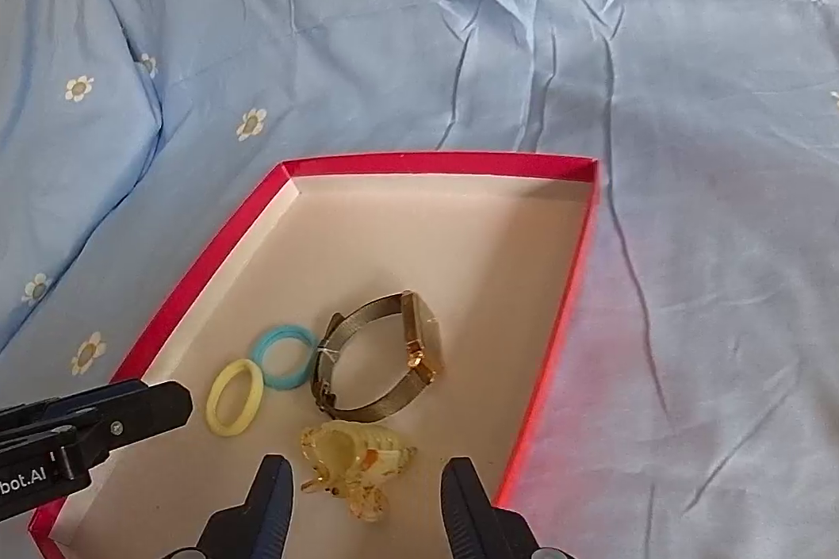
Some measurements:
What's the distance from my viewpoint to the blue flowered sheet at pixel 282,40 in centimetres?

The blue flowered sheet at pixel 282,40 is at a depth of 47.3 cm.

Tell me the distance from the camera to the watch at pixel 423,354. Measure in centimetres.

In camera coordinates, the watch at pixel 423,354 has a depth of 18.9 cm.

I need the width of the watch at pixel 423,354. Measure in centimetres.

Side to side, the width of the watch at pixel 423,354 is about 6.0 cm.

